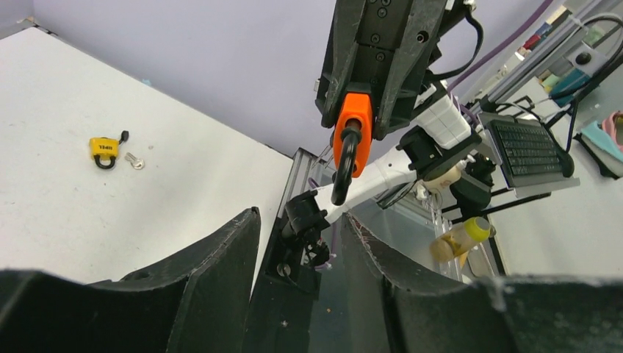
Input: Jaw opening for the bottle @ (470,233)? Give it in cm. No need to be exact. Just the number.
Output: 7
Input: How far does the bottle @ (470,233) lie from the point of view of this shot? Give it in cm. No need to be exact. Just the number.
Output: 84
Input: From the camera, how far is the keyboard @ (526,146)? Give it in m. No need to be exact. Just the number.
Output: 0.70
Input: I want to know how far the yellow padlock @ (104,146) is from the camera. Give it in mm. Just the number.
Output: 616
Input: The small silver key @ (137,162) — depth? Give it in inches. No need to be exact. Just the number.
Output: 26
